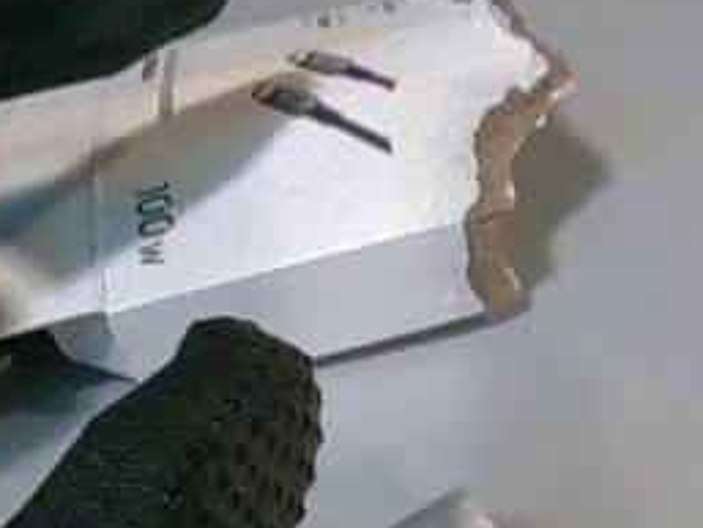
The z-distance from the camera to the spot at pixel (480, 97) is 8.7 inches.
The z-distance from the camera to the spot at pixel (428, 324) is 8.3 inches.
The z-distance from the camera to the spot at pixel (97, 523) is 2.8 inches.
